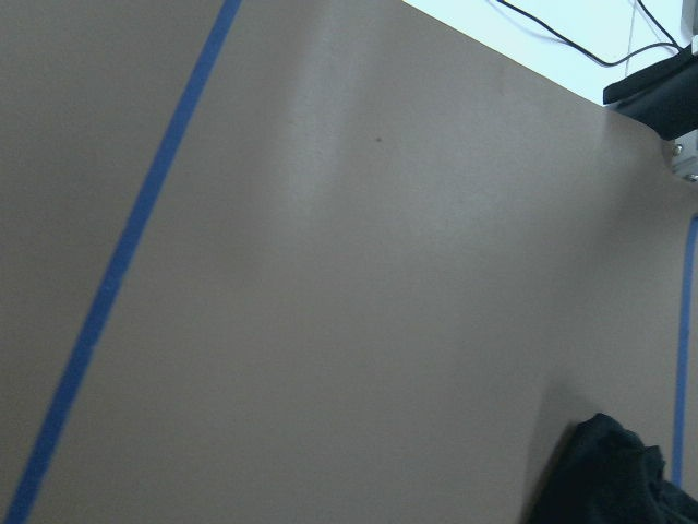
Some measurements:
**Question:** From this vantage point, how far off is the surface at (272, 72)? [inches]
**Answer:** 13.0 in

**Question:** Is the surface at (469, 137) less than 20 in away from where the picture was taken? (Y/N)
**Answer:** Y

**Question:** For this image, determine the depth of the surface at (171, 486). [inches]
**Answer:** 10.3 in

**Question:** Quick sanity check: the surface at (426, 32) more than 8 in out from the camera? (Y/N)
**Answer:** Y

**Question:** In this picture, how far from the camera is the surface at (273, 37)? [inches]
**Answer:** 13.2 in

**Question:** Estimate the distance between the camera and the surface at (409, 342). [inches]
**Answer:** 12.6 in

